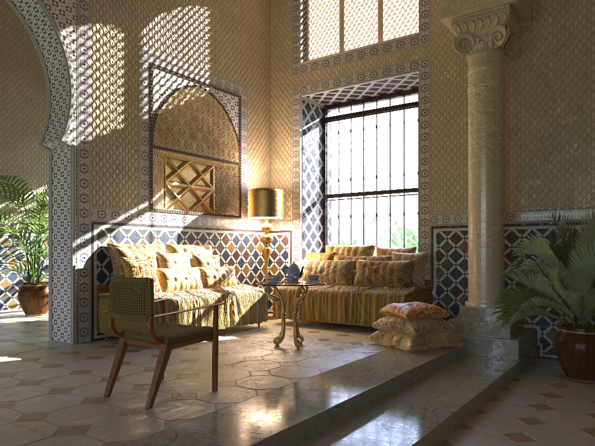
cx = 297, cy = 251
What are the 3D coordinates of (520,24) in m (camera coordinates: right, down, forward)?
(3.82, -3.90, 8.80)

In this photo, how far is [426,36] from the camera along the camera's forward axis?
9.94 metres

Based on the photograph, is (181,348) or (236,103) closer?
(181,348)

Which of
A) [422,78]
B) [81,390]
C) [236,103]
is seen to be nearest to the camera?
[81,390]

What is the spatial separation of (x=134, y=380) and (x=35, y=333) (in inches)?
171

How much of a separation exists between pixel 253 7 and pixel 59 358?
865cm

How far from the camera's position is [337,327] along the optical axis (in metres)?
9.88

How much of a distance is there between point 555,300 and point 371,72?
5.95m

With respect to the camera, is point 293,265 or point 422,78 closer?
point 293,265

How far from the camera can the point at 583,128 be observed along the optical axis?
8.41 metres

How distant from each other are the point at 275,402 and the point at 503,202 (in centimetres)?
553

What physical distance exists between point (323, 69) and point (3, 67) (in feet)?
24.6

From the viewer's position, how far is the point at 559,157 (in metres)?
8.61

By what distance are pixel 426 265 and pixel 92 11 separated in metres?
7.32

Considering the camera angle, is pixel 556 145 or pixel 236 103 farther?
pixel 236 103

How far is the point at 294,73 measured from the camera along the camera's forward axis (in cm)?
1172

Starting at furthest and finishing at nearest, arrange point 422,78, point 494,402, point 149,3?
point 422,78 → point 149,3 → point 494,402

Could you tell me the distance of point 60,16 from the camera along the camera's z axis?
7.87m

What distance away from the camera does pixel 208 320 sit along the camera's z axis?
857 centimetres

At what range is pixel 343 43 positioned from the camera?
11274mm

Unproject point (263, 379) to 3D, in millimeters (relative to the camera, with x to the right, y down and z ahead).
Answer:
(-386, 1452, 5841)

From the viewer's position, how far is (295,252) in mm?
11711

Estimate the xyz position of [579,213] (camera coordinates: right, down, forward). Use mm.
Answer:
(4618, -629, 8440)
